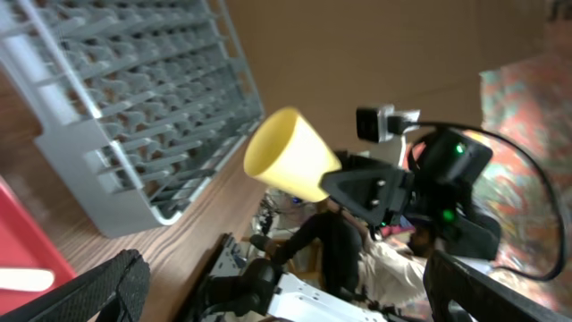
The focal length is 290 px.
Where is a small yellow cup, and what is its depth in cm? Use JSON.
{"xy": [289, 157], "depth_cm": 24.8}
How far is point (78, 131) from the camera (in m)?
0.326
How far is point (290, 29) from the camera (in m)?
0.794
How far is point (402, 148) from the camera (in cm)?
30.8
